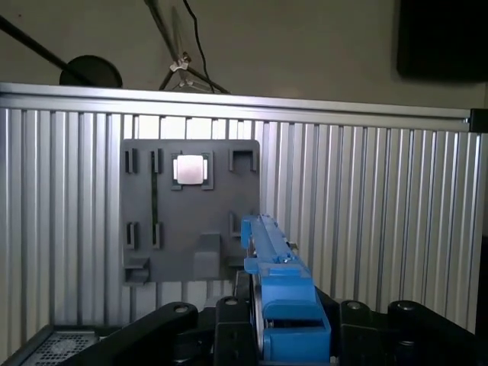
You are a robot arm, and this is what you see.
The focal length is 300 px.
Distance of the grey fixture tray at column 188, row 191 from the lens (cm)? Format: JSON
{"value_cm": 45.3}

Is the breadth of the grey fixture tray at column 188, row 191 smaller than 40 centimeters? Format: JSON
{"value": true}

